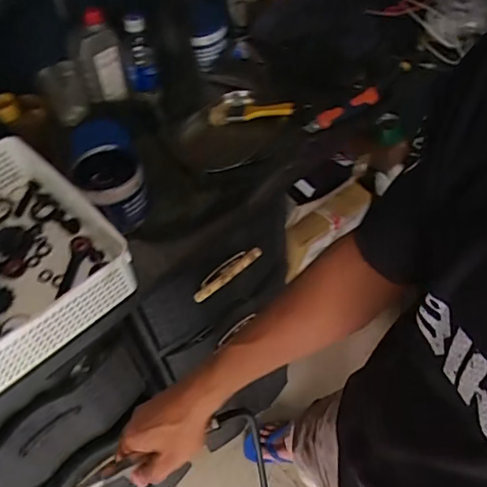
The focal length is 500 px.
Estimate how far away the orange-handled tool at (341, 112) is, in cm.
88.3
